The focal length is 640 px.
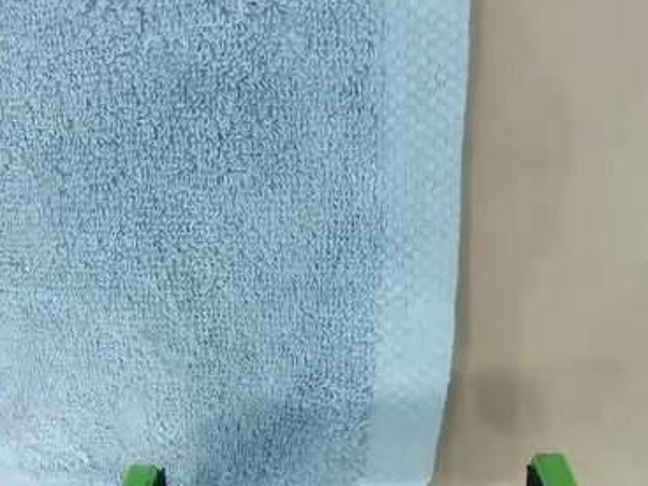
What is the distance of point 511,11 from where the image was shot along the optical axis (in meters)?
0.123

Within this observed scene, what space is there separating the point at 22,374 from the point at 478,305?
115mm

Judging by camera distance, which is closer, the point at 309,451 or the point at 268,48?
the point at 268,48

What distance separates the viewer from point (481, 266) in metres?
0.139

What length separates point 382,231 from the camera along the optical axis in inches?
5.41

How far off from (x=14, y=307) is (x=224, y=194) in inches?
2.43

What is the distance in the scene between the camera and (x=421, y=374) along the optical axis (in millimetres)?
146

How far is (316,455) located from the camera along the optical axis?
6.06 inches

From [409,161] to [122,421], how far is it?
96mm

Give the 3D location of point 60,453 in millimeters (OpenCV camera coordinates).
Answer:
(-72, 56, 158)

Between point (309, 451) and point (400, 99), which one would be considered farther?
point (309, 451)

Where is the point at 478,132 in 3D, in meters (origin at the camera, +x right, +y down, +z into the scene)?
(0.032, -0.023, 0.130)

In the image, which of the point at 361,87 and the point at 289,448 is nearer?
the point at 361,87

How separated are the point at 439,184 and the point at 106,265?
0.077 metres

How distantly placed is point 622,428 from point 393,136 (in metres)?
0.096

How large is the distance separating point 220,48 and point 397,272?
0.061 m

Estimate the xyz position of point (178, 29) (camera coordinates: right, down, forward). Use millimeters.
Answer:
(-30, -45, 126)

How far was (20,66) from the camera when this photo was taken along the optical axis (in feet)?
0.424

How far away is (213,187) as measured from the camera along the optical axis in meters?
0.136

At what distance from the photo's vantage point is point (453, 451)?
0.501ft

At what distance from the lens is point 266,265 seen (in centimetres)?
14.0
